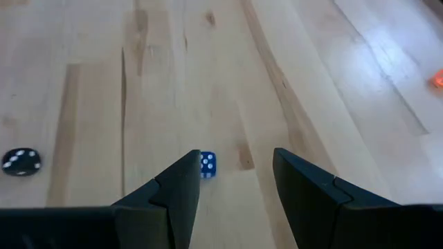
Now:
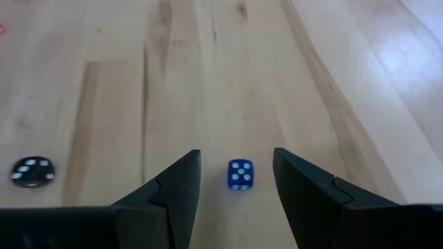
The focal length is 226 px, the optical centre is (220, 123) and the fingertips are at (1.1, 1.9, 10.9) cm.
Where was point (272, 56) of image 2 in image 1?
[236, 61]
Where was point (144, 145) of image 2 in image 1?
[123, 140]
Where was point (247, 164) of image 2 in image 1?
[210, 155]
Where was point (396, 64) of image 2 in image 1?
[338, 69]
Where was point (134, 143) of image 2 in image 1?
[114, 138]
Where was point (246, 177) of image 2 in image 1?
[209, 166]
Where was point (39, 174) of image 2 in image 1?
[28, 164]
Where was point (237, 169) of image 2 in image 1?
[202, 159]
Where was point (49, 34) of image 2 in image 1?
[30, 36]
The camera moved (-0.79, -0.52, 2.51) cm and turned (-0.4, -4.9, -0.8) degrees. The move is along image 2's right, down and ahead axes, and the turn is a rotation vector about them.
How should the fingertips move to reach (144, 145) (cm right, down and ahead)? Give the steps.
Match in image 1: (123, 140)
Lens distortion: small, but there's too little parallax to triangulate reliably
Depth: about 13.7 cm
Right of the camera = (x - centre x) * depth / focal length = (144 - 220) * 13.7 / 226 = -4.6 cm
Down from the camera = (y - centre y) * depth / focal length = (145 - 123) * 13.7 / 226 = 1.3 cm
Offset = (right, down, depth) - fingertips = (-4.6, 1.3, 13.7) - (1.1, 1.9, 10.9) = (-5.7, -0.6, 2.8) cm
Would the fingertips close on that exact spot? no
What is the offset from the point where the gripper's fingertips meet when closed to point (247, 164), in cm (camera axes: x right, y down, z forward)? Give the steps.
Match in image 1: (210, 155)
Lens distortion: small
With the camera's turn undone = (210, 155) rotated by (0.4, 4.9, 0.8) degrees = (229, 153)
Shift in x = 229 - 247 = -18 px
Pixels from centre = 229 - 220 = 9 px
Depth = (focal length * move right - pixels from centre * move ahead) / shift = (226 * (-0.79) - 9 * 2.51) / (-18) = (-178.54 - 22.59) / (-18) = -201.13 / (-18) = 11.2 cm
Right of the camera = (x - centre x) * depth / focal length = (247 - 220) * 11.2 / 226 = 1.3 cm
Down from the camera = (y - centre y) * depth / focal length = (164 - 123) * 11.2 / 226 = 2.0 cm
Offset = (right, down, depth) - fingertips = (1.3, 2.0, 11.2) - (1.1, 1.9, 10.9) = (0.2, 0.1, 0.3) cm
Would the fingertips close on that exact spot? yes
